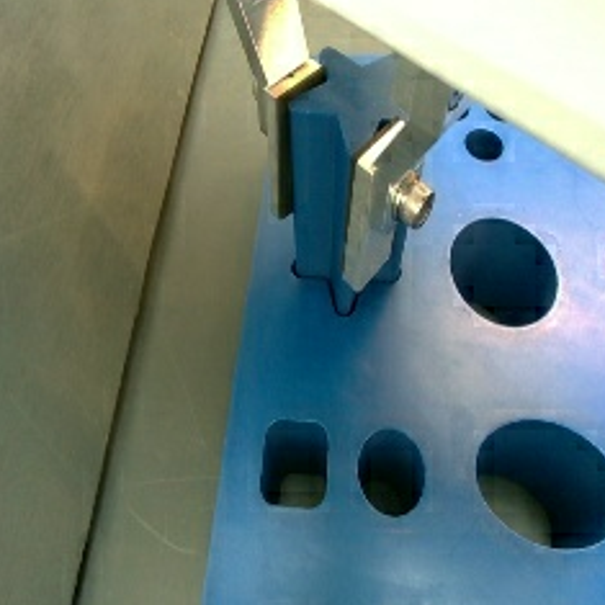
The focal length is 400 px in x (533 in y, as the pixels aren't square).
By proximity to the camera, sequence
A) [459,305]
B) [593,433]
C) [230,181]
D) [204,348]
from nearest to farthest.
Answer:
[593,433] → [459,305] → [204,348] → [230,181]

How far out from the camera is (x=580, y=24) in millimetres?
65

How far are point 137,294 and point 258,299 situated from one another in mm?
98

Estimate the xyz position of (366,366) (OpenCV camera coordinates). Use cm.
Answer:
(2.5, 1.9, 15.7)

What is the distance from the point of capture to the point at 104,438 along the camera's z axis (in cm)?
19.8

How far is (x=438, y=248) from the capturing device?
0.589 ft

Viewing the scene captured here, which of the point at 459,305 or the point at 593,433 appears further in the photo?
the point at 459,305

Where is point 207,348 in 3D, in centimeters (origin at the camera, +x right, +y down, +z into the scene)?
(-5.3, 1.9, 22.4)

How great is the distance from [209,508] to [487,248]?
162 mm

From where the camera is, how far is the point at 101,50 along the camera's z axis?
0.848ft

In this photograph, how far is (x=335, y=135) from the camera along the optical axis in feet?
0.426

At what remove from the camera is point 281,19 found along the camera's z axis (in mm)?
129

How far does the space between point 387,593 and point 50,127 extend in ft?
0.775

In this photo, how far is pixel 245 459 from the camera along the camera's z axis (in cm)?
14.3

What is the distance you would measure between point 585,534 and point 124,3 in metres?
0.348

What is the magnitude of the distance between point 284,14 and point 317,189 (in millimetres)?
43

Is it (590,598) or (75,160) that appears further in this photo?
(75,160)

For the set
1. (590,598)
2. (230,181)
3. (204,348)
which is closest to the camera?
(590,598)

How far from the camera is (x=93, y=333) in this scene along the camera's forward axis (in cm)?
20.7

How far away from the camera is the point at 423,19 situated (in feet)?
0.244

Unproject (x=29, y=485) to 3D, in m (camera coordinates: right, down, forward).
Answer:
(-0.116, 0.058, 0.168)

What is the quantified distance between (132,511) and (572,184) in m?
0.240

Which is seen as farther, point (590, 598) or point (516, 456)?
point (516, 456)
